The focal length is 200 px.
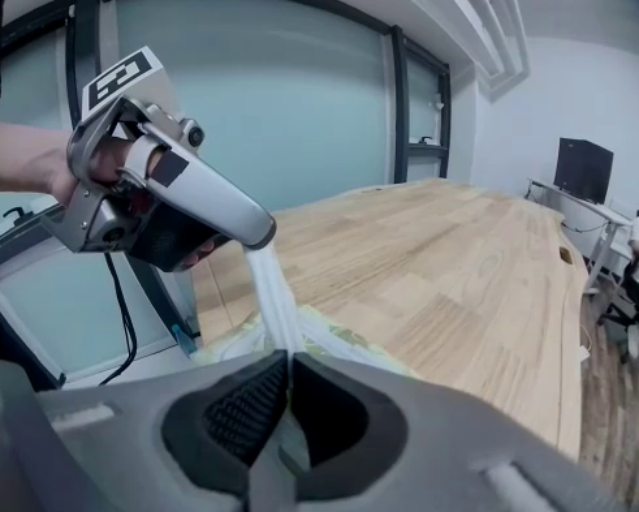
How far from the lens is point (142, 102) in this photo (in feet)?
0.257

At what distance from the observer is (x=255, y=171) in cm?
87.3

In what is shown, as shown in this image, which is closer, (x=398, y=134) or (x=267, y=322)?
(x=267, y=322)

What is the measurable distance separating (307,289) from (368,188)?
28.53 inches

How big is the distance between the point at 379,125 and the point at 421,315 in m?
1.460

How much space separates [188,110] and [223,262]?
29.18 inches

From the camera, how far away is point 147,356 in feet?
2.744

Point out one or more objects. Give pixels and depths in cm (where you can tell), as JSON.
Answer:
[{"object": "table", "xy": [452, 267], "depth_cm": 30.4}, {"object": "white wipe", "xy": [276, 296], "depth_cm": 11.8}, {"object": "pack", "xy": [350, 345]}]

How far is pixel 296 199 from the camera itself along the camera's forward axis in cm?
107.9

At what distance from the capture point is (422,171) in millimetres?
1810

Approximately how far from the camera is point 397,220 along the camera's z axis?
1.604 feet

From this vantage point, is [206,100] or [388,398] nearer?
[388,398]

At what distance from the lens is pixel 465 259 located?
1.061 feet

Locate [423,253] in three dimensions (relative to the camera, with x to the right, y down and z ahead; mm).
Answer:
(189, -4, 347)

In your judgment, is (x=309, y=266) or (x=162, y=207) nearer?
(x=162, y=207)

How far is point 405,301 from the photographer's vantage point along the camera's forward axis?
0.798ft

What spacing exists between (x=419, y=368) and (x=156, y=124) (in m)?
0.290

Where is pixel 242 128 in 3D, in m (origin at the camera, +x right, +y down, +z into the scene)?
(-0.329, -0.582, 0.752)
